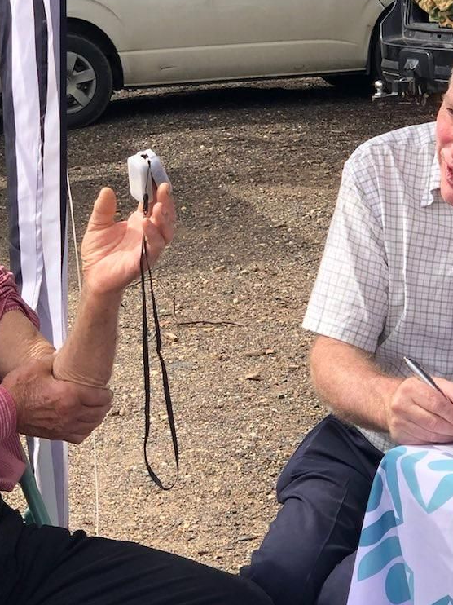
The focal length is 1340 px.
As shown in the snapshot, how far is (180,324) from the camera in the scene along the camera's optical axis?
5.73 m

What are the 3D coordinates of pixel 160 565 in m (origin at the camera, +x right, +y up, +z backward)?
(-0.10, -0.42, -2.17)

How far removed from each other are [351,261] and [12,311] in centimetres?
60

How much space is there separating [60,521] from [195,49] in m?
7.46

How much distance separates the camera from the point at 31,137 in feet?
8.52

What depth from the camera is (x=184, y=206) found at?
7646 mm

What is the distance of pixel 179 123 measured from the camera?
388 inches

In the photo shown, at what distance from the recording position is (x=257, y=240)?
22.7ft

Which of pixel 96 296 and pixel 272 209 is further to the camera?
pixel 272 209

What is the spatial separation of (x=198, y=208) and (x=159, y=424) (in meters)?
3.03

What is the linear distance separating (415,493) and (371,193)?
708 mm

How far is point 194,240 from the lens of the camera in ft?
22.9

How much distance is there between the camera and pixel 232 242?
271 inches

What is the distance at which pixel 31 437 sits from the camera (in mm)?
2507

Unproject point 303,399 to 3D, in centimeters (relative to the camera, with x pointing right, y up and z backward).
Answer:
(28, -34, -484)

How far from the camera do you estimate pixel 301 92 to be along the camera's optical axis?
36.3 feet

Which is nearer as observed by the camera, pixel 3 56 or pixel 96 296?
pixel 96 296

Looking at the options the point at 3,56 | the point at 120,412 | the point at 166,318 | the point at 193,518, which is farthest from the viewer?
the point at 166,318

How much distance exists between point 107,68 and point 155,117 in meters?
0.71

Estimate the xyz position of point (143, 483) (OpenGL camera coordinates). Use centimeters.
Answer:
(-25, -56, -419)

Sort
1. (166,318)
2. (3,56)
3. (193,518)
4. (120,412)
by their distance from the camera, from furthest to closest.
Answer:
(166,318)
(120,412)
(193,518)
(3,56)

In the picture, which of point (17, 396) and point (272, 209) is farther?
point (272, 209)

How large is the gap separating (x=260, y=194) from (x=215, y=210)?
42 centimetres
